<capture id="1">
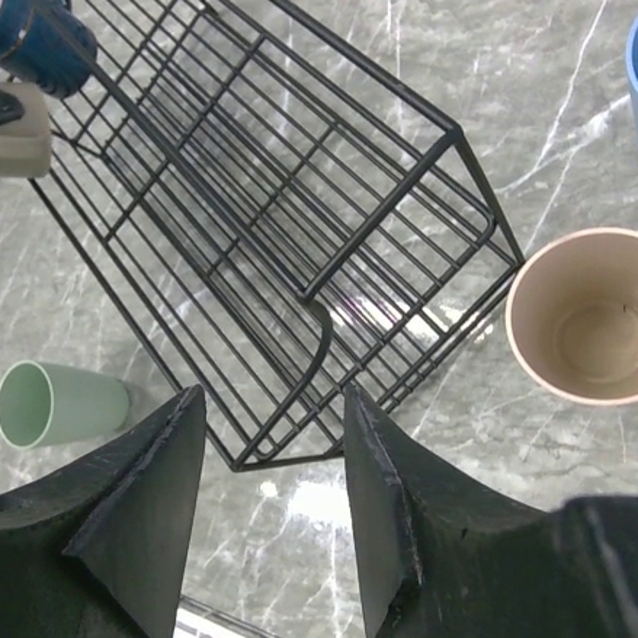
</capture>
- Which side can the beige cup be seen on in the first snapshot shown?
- right
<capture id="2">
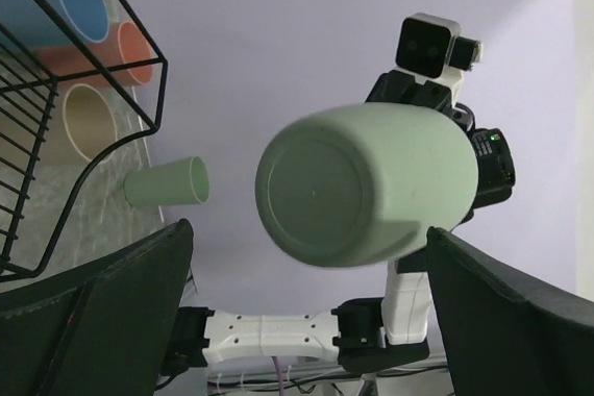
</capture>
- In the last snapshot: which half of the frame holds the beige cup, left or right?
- left
